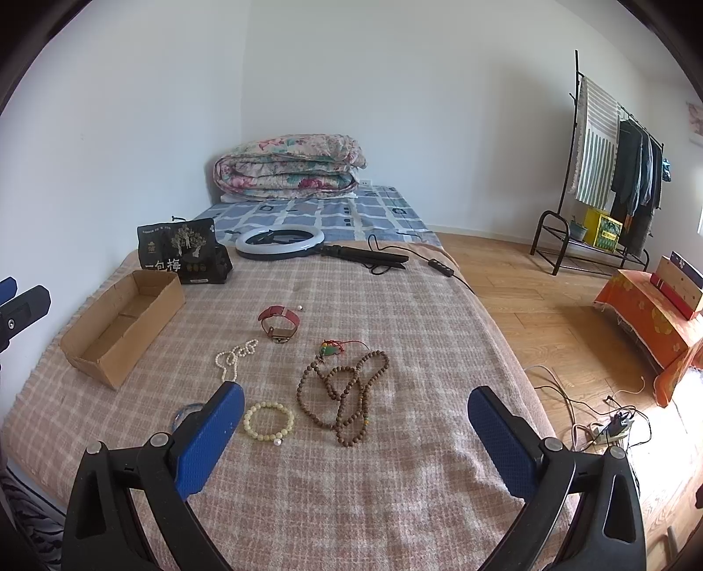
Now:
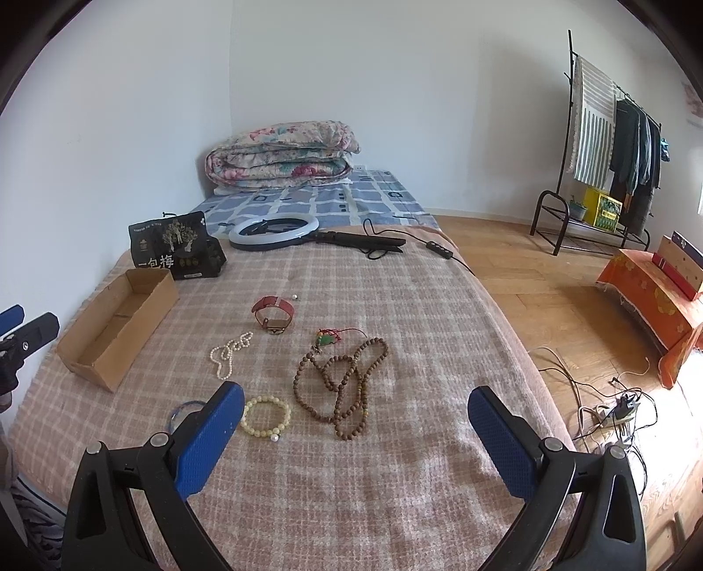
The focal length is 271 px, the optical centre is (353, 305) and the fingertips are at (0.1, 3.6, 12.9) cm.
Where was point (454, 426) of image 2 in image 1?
[451, 436]
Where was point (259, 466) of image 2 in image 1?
[261, 469]
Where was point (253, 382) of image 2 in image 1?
[257, 388]
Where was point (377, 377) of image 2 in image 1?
[378, 388]
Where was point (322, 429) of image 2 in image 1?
[324, 436]
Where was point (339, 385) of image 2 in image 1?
[341, 394]
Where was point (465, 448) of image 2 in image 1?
[460, 458]
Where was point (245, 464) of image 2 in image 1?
[247, 466]
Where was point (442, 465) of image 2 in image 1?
[438, 474]
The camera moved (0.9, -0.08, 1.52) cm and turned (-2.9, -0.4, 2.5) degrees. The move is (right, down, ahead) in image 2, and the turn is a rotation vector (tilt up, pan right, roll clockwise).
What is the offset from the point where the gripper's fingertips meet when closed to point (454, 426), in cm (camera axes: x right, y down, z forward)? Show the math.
Same point in image 1: (451, 436)
Lens distortion: too large to triangulate
Estimated depth ≈ 27.0 cm
Right of the camera ≈ 11.4 cm
Down from the camera ≈ 13.7 cm
Offset = (right, down, depth) - fingertips = (11.4, 13.7, 27.0) - (0.1, 3.6, 12.9) = (11.3, 10.1, 14.1) cm
Between the fingers? no
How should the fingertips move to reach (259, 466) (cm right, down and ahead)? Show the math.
Same point in image 1: (261, 469)
Lens distortion: too large to triangulate
Estimated depth ≈ 23.8 cm
Right of the camera ≈ -10.0 cm
Down from the camera ≈ 17.1 cm
Offset = (right, down, depth) - fingertips = (-10.0, 17.1, 23.8) - (0.1, 3.6, 12.9) = (-10.1, 13.5, 10.9) cm
Between the fingers? no
